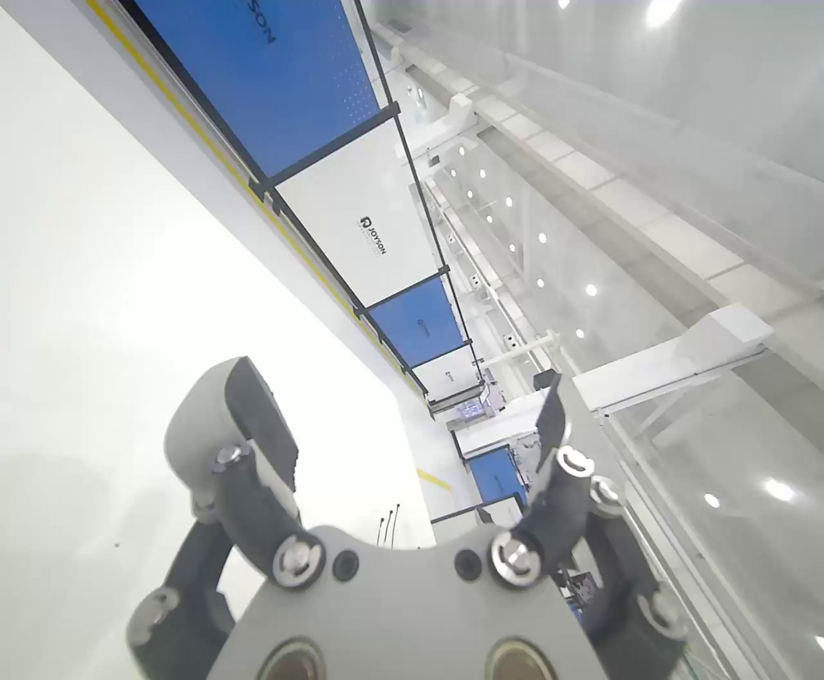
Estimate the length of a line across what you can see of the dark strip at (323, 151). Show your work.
Actual span ≈ 87.1 cm
Edge pixels: (263, 189), (398, 105)
Apparent span = √((398 − 263)² + (189 − 105)²) = 159 px
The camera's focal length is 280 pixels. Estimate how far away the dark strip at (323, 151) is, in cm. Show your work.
Distance = focal length × actual span ÷ apparent span = 280 × 87.1 ÷ 159 = 153.4 cm
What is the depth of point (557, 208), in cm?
409.6
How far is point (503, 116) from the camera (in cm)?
440.9
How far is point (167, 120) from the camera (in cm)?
129.8
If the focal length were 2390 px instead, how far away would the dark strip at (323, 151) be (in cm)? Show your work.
Distance = focal length × actual span ÷ apparent span = 2390 × 87.1 ÷ 159 = 1309.2 cm
